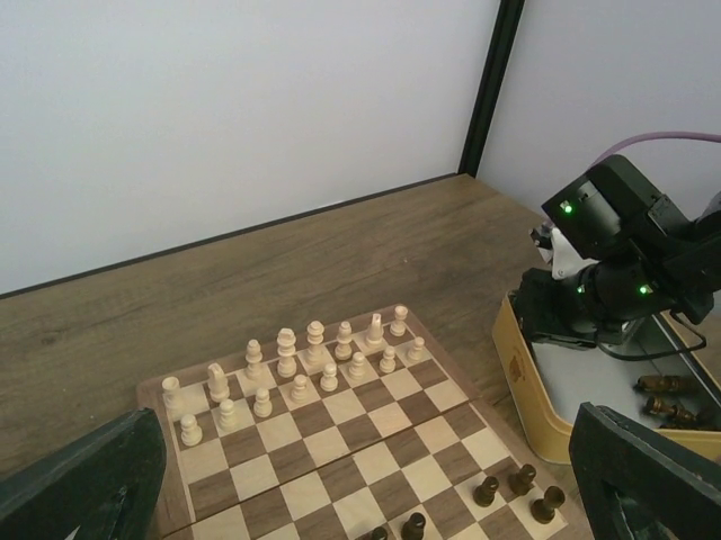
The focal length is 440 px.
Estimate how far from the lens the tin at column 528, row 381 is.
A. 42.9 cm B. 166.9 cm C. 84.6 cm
A.
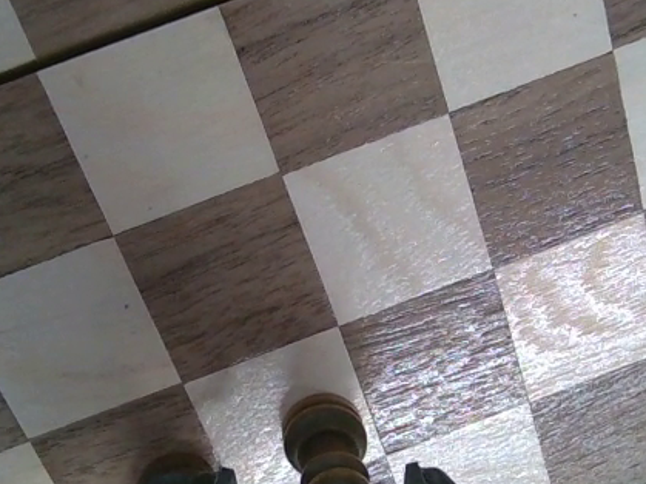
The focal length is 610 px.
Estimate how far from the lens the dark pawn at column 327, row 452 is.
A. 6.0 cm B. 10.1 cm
B.
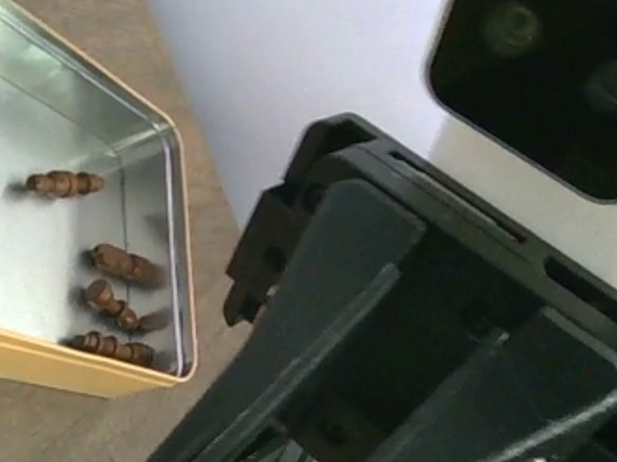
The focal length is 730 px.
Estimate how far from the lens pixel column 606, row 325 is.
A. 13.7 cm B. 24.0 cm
A.
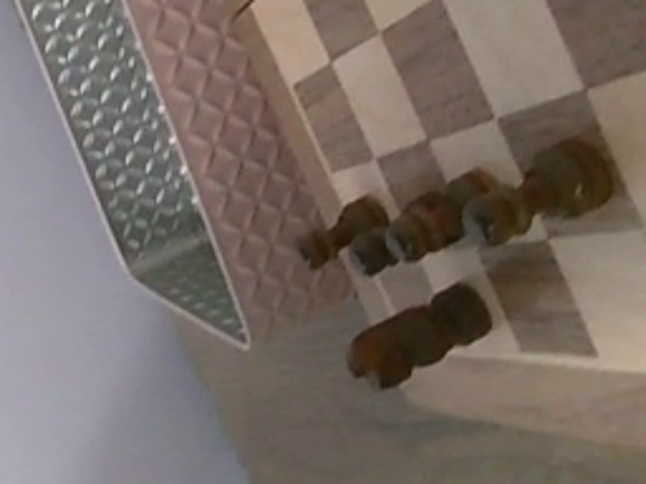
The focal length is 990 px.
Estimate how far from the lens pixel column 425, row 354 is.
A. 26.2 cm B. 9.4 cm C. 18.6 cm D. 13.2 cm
A.
